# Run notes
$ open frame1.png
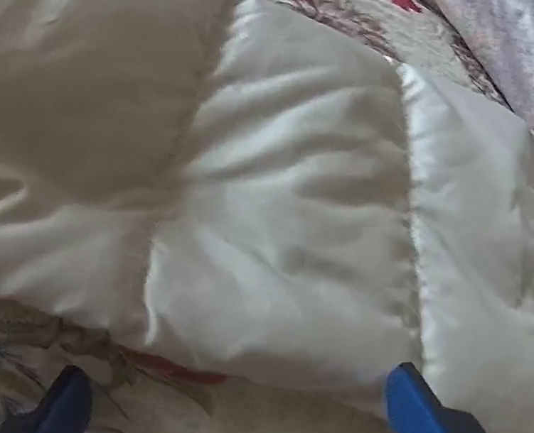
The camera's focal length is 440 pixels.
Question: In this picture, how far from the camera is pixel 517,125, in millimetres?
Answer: Approx. 215 mm

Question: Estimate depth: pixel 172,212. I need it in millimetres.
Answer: Approx. 127 mm

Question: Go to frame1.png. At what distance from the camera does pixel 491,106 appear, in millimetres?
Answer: Approx. 217 mm

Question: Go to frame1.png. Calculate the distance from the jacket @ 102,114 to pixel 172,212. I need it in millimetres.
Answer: Approx. 37 mm

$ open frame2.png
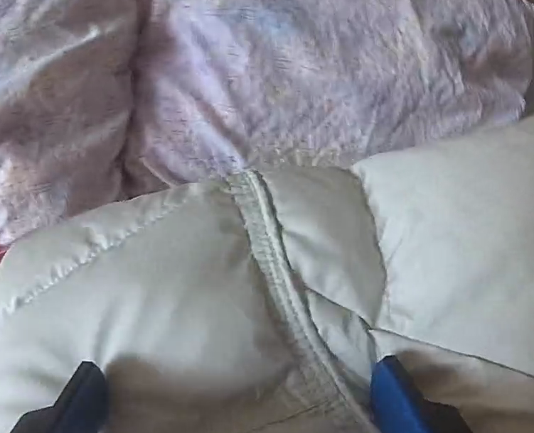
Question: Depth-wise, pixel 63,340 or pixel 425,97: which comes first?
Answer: Pixel 63,340

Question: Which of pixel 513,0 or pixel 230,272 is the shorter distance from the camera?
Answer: Pixel 230,272

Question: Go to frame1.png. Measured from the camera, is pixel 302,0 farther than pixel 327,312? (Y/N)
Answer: Y

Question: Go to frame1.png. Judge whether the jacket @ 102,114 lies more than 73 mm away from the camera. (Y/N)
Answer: Y

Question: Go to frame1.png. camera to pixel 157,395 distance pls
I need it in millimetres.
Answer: Approx. 117 mm

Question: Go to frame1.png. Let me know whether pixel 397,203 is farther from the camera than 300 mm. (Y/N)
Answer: N

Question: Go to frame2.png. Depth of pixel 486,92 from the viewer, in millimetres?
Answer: Approx. 460 mm

